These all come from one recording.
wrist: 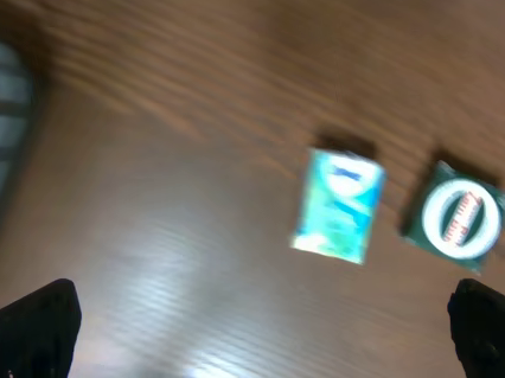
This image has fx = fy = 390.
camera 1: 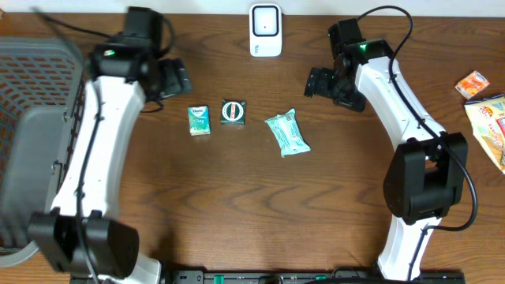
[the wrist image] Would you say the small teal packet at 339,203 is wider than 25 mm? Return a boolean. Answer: true
